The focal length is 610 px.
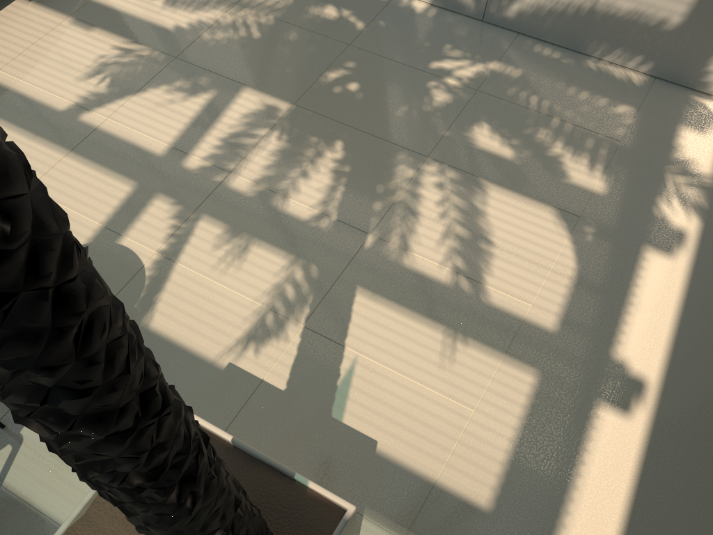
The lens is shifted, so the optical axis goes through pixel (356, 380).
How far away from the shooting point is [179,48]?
16.1 ft

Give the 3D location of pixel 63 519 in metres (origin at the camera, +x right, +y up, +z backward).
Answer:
(-1.51, -0.72, -3.13)

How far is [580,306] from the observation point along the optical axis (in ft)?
12.1

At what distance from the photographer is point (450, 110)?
4.53 m

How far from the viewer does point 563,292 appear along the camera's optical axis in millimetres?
3750

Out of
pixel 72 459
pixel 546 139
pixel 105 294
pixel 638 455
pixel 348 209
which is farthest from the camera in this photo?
pixel 546 139

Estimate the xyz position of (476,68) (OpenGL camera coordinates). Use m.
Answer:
(0.94, 2.44, -4.76)

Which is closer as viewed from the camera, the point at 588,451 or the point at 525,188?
the point at 588,451

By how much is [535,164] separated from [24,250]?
4122 millimetres

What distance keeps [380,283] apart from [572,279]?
1201 mm

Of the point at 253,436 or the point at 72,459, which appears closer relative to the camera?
the point at 72,459

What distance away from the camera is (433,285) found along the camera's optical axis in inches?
149

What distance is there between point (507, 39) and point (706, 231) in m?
2.29

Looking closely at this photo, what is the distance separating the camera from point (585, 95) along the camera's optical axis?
15.1ft

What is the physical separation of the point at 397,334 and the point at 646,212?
1.93m

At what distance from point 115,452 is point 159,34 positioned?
5.04m

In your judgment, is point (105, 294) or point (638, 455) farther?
point (638, 455)

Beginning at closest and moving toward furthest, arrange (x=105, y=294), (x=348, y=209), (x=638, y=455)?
(x=105, y=294) < (x=638, y=455) < (x=348, y=209)

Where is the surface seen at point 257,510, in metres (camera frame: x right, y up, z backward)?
(-0.38, -0.51, -2.37)

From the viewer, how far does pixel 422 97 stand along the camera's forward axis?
460 cm

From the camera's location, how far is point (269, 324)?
3.67 m

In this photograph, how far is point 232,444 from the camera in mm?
2653

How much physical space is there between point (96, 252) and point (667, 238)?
3708mm
